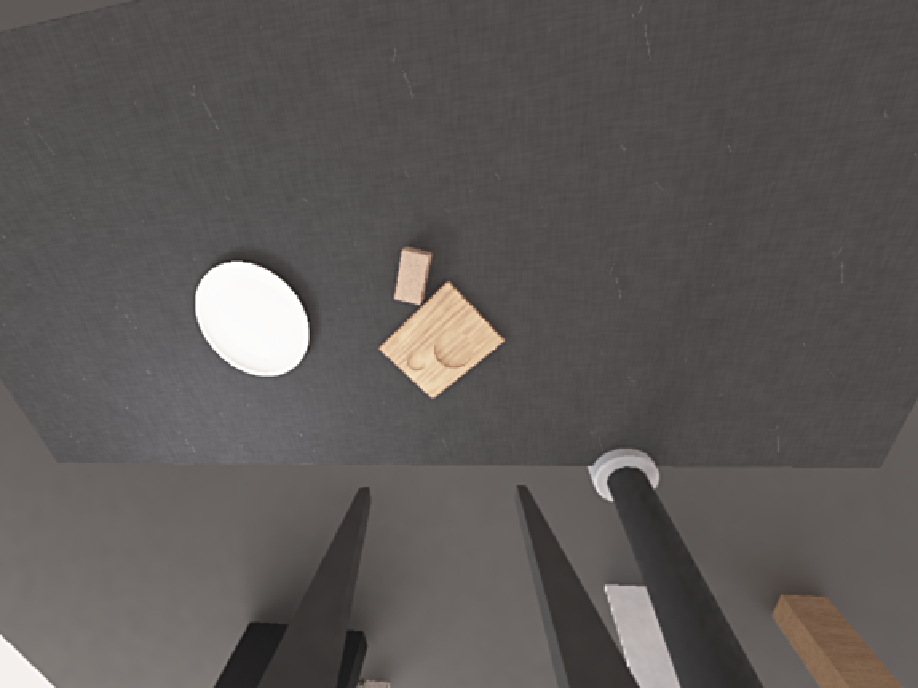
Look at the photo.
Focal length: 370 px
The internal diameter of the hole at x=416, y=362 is 3 centimetres.
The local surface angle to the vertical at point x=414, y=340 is 90 deg.
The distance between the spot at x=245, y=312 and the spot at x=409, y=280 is 25 centimetres.
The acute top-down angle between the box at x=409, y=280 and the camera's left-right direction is 77 deg.
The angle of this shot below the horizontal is 68 deg.
